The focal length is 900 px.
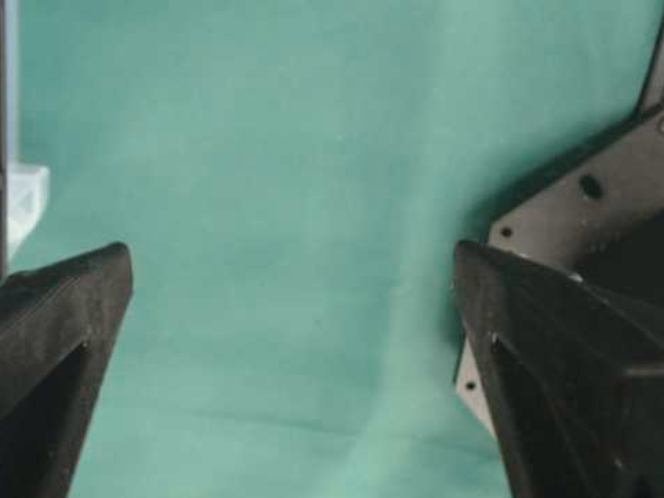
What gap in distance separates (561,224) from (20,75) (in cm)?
23.9

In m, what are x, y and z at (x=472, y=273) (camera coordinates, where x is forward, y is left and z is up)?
(0.149, -0.023, -0.004)

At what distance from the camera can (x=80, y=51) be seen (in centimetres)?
37.5

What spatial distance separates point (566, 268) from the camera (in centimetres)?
39.4

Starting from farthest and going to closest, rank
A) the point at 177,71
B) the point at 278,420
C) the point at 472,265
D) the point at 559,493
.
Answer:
the point at 278,420 → the point at 177,71 → the point at 472,265 → the point at 559,493

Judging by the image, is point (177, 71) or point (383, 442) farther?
point (383, 442)

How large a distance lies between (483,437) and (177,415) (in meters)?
0.15

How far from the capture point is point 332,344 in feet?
1.42

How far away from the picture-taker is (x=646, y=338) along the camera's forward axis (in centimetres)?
10.2

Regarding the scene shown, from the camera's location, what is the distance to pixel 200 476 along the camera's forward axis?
1.523 feet

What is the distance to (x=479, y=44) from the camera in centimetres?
37.6

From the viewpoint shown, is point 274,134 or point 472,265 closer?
point 472,265

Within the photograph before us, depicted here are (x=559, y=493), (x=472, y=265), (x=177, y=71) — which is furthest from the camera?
(x=177, y=71)

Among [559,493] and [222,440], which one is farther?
[222,440]

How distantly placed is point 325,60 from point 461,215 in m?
0.09

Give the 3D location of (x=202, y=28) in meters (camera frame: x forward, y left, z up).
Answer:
(0.372, 0.054, 0.092)

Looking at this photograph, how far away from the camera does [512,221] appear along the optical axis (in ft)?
1.26

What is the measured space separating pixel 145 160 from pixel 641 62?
216 mm

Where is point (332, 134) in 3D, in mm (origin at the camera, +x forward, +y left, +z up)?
(391, 0, 50)

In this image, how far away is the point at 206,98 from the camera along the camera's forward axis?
38.4 cm

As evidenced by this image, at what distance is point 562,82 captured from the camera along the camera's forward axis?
382 millimetres

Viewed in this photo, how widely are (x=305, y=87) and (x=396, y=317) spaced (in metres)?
0.12
